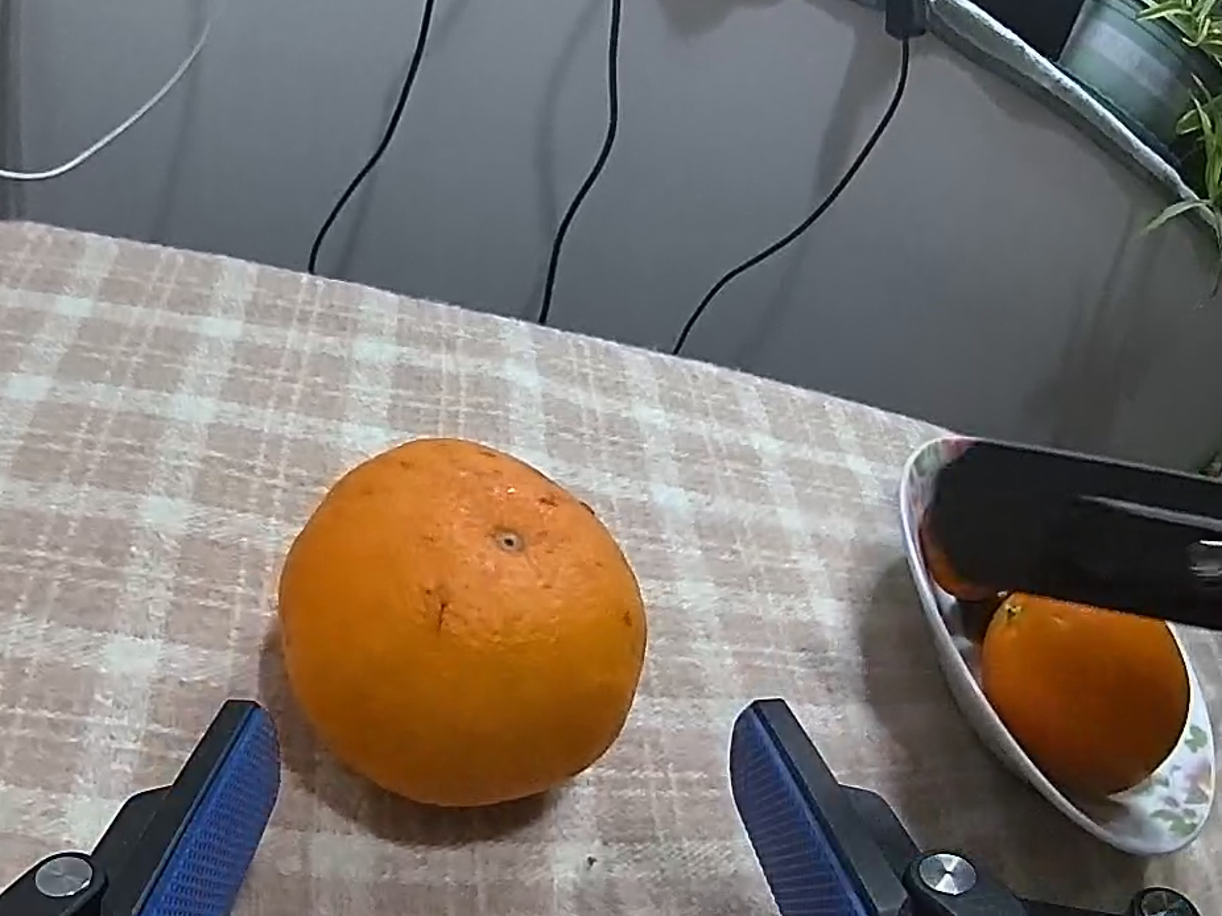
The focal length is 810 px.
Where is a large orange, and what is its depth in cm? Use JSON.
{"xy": [458, 610], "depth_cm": 13.1}
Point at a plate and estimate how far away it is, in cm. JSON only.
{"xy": [1163, 812], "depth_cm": 19.2}
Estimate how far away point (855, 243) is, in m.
0.48
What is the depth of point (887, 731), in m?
0.21
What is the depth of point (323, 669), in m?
0.13
